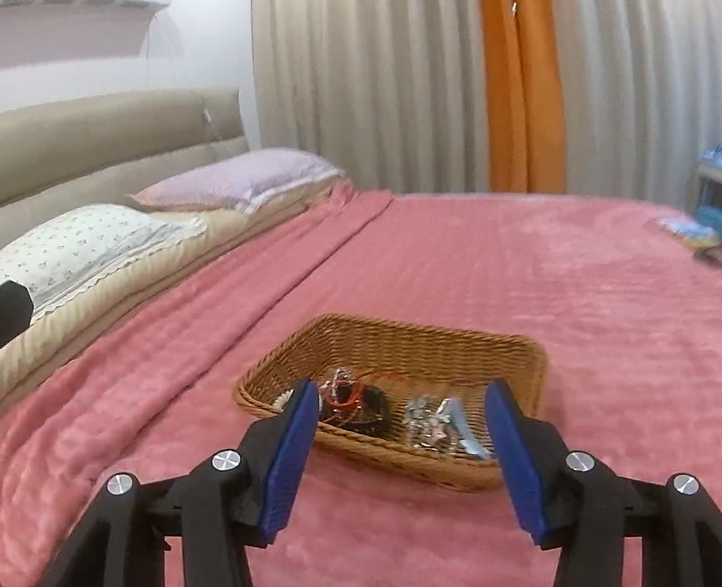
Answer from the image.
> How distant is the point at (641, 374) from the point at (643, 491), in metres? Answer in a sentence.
The segment joining the point at (643, 491) and the point at (641, 374) has a length of 0.403 metres.
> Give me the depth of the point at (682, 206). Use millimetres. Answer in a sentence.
The point at (682, 206) appears at a camera distance of 1521 millimetres.
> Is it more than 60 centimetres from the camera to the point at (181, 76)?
yes
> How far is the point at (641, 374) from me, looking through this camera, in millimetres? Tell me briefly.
The point at (641, 374) is at a depth of 355 millimetres.
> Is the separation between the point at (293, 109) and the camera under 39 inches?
no
